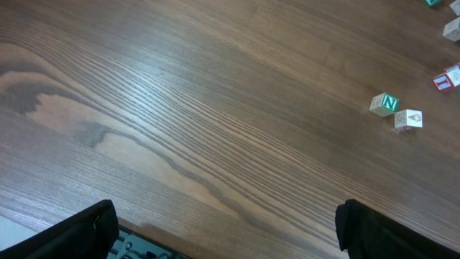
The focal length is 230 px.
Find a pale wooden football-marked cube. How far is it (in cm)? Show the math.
Position in the image: (384, 104)
Edge pixels: (379, 115), (389, 94)
Size in the image = sqrt((389 - 379)^2 + (115 - 94)^2) = 23 px
Physical size: about 4.0 cm
Depth = focal length * physical size / size in the image = 230 * 4.0 / 23 = 40.0 cm
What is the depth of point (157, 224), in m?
0.369
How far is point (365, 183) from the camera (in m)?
0.411
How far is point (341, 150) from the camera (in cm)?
41.8
